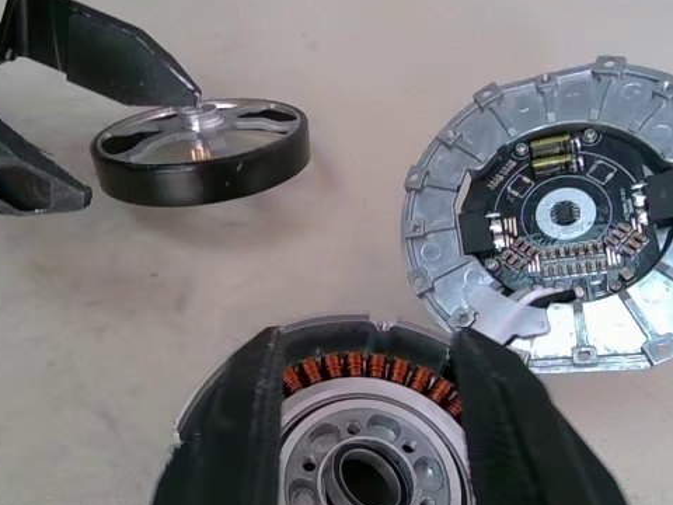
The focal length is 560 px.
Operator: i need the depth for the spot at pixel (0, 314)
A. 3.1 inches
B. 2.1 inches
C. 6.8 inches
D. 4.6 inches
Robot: C
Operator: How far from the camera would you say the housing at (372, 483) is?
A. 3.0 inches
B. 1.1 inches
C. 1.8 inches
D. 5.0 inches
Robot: D
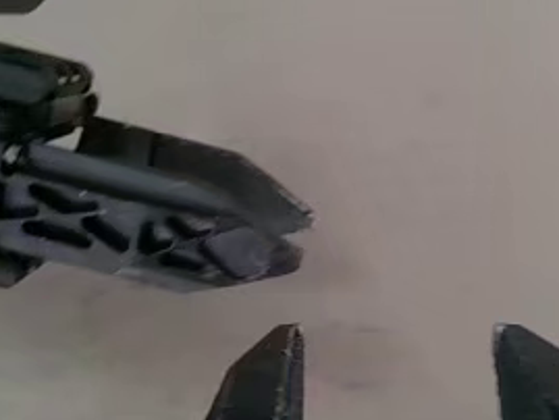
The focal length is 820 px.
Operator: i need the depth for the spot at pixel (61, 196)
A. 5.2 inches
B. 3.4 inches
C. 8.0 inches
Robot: C
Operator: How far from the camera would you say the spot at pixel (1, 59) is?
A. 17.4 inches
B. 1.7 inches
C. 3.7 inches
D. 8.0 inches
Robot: D
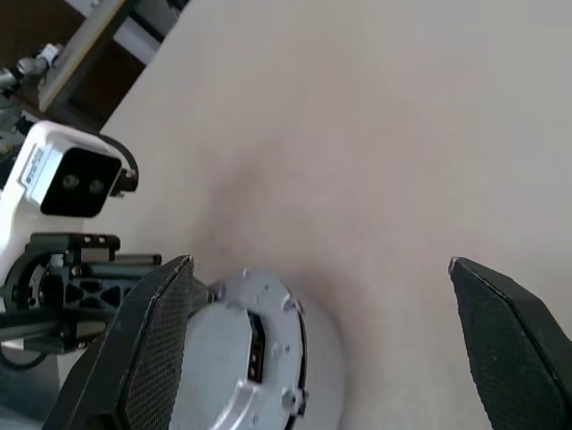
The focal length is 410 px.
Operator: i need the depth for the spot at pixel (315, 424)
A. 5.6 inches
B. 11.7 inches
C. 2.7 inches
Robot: A
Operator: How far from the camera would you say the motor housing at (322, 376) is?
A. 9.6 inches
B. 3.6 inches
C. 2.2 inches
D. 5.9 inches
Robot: D
